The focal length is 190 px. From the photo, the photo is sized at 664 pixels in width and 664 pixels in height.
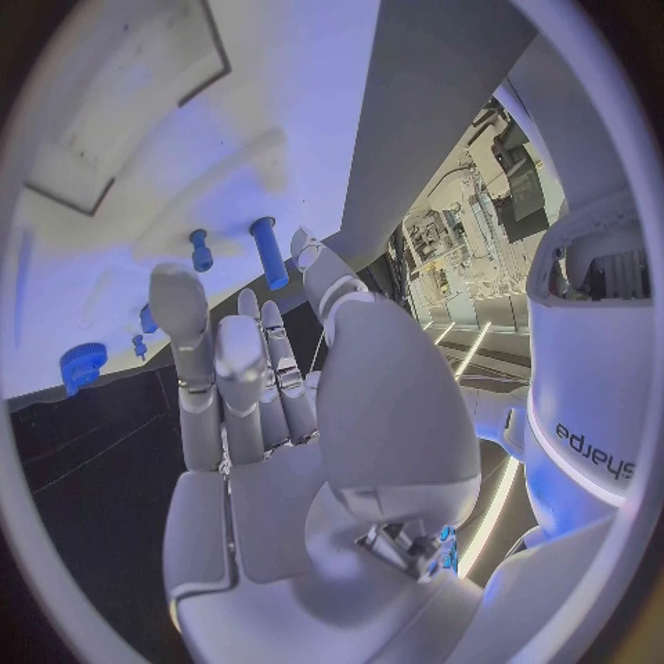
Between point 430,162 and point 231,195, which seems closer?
point 231,195

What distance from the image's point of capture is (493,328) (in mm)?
2810

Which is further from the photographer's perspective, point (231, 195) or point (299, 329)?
point (299, 329)

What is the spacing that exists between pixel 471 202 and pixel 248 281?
109.88 inches

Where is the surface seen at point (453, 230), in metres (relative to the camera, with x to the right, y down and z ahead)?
(2.314, -1.465, 2.738)

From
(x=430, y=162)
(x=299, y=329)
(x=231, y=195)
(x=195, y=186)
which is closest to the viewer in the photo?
(x=195, y=186)

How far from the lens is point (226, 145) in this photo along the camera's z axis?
2.60 inches

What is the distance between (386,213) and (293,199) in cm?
19.9

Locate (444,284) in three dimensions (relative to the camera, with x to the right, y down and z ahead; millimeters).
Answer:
(2421, -761, 3299)

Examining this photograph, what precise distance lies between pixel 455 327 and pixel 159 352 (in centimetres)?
473.2

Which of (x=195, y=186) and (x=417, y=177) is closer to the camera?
(x=195, y=186)

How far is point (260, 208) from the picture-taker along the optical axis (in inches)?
4.90

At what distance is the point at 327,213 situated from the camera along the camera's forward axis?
191mm

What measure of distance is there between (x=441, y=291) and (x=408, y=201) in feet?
12.455

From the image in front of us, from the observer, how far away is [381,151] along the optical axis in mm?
132

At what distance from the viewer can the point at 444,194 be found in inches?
71.27

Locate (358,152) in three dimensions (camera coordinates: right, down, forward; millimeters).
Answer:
(27, -115, 124)

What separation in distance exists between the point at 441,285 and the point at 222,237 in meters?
4.069

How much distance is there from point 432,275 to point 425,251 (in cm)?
43.0

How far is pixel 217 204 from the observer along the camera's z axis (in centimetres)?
9.5

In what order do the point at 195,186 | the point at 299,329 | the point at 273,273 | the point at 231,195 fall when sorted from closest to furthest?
the point at 195,186
the point at 231,195
the point at 273,273
the point at 299,329

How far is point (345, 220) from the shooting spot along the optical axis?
23.2cm

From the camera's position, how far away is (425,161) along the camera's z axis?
169mm
